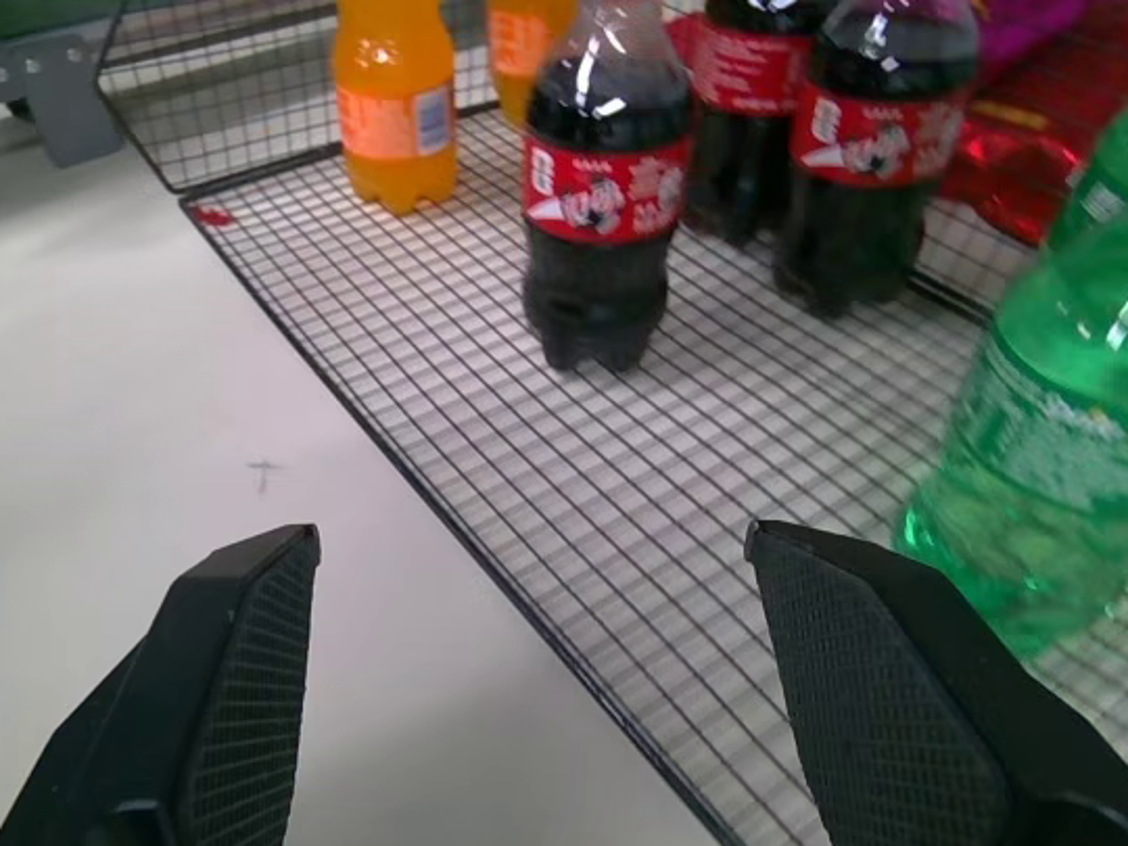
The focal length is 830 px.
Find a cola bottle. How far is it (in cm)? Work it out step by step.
Position in the image: (611, 99)
Edge pixels: (525, 181), (684, 188)
Apparent span = sqrt((684 - 525)^2 + (188 - 181)^2) = 159 px
Actual span ≈ 5.7 cm
Depth = focal length * actual span / apparent span = 830 * 5.7 / 159 = 29.8 cm
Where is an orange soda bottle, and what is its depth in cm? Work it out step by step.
Position in the image: (393, 42)
Edge pixels: (339, 107), (454, 107)
Apparent span = 454 - 339 = 115 px
Actual span ≈ 5.8 cm
Depth = focal length * actual span / apparent span = 830 * 5.8 / 115 = 41.9 cm
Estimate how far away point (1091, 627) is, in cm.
25.4
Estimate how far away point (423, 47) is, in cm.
39.1
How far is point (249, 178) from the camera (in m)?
0.481
